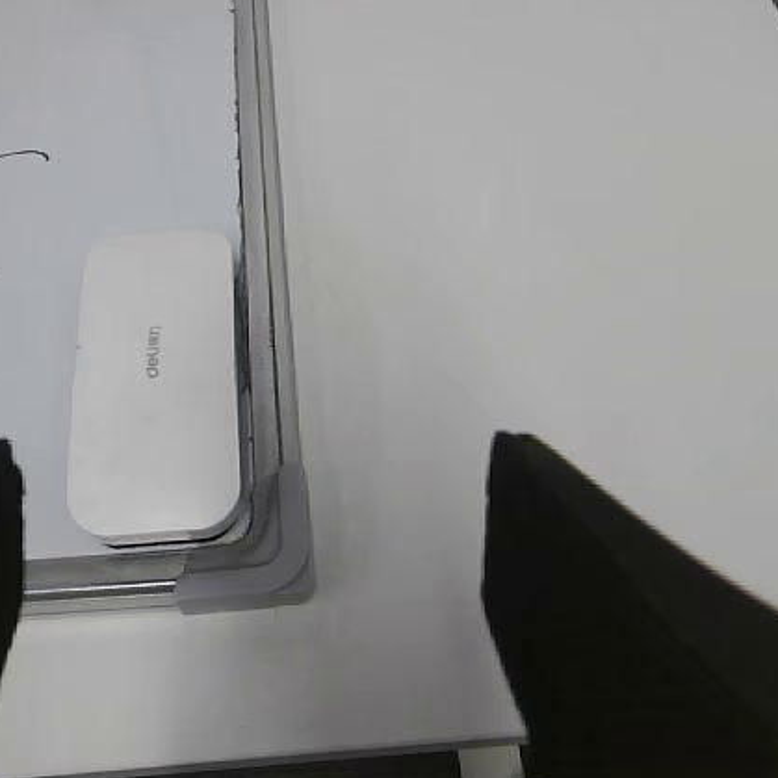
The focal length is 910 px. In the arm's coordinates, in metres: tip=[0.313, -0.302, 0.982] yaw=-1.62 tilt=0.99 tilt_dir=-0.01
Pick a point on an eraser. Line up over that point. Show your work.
Eraser: at (153, 381)
Going straight down, the gripper lands at: (277, 729)
Gap right in the picture: about -0.042 m
Gap up in the picture: about 0.112 m
Picture right, in the arm's axes = (cos(yaw), sin(yaw)) = (cos(-1.62), sin(-1.62)) = (-0.049, -0.999)
Picture up, in the arm's axes = (-sin(yaw), cos(yaw)) = (0.999, -0.049)
Move = gap right * picture right + gap up * picture up = -0.042 * (-0.049, -0.999) + 0.112 * (0.999, -0.049) = (0.114, 0.036) m
Goal = tip + move = (0.313, -0.302) + (0.114, 0.036) = (0.427, -0.266) m
Distance to move = sqrt(0.114^2 + 0.036^2) = 0.120 m
Lined up before the move (within 0.02 m)? 0.120 >= 0.02, so no
